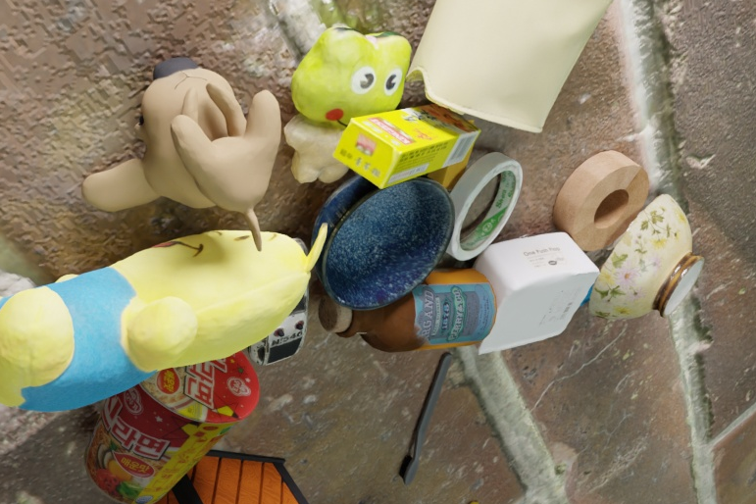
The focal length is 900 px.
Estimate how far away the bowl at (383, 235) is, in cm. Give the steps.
Opposite edges: (312, 233), (453, 233)
Real size ≈ 10.4 cm
Size in the image = 453 − 312 = 141 px
Distance = focal length × real size ÷ size in the image = 900 × 10.4 ÷ 141 = 66.4 cm
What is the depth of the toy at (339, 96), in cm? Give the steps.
Opposite edges: (332, 26), (331, 183)
Real size ≈ 10.4 cm
Size in the image = √((332 − 331)² + (183 − 26)²) = 157 px
Distance = focal length × real size ÷ size in the image = 900 × 10.4 ÷ 157 = 59.6 cm
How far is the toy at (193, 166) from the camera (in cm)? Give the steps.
Opposite edges: (81, 184), (260, 229)
Real size ≈ 10.8 cm
Size in the image = √((260 − 81)² + (229 − 184)²) = 185 px
Distance = focal length × real size ÷ size in the image = 900 × 10.8 ÷ 185 = 52.5 cm
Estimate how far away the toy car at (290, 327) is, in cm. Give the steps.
Opposite edges: (308, 297), (249, 358)
Real size ≈ 6.3 cm
Size in the image = √((308 − 249)² + (358 − 297)²) = 85 px
Distance = focal length × real size ÷ size in the image = 900 × 6.3 ÷ 85 = 66.7 cm
